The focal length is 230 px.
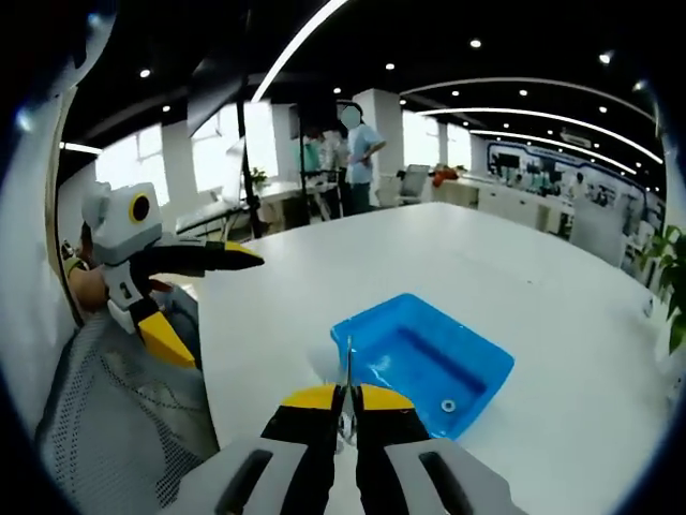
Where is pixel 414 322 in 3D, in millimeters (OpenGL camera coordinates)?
(88, -63, -279)

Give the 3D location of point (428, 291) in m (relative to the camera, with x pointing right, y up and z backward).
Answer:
(0.145, -0.031, -0.381)

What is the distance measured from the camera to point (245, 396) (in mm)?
211

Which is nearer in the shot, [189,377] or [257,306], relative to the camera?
[189,377]

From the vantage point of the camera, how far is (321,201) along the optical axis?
2199 millimetres

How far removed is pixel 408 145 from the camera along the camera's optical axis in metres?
4.46

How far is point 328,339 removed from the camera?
0.29 meters

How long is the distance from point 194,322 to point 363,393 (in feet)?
2.71

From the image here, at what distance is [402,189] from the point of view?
219.3 centimetres

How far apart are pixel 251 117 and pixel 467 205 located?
13.110 ft

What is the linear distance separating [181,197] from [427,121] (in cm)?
570.2

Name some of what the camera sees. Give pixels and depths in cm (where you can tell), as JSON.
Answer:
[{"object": "container", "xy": [423, 359], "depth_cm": 24.4}, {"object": "tweezers", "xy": [347, 376]}]

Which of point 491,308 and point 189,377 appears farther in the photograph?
point 491,308

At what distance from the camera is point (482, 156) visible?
16.168 feet

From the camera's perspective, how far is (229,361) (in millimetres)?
258

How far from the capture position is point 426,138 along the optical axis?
15.190ft

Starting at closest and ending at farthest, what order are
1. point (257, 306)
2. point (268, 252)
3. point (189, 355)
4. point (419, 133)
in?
point (189, 355), point (257, 306), point (268, 252), point (419, 133)

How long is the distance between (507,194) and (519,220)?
31.3 centimetres
